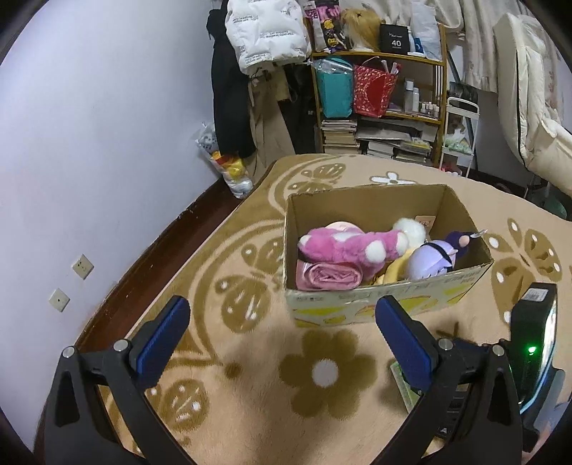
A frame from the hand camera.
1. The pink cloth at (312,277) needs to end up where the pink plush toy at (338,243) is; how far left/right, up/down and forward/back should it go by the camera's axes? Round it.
right by 1 in; up by 1 in; forward by 1 in
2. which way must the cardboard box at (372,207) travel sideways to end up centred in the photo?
left
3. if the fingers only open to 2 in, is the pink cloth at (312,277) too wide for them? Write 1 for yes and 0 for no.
0
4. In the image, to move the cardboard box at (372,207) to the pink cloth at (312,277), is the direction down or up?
down
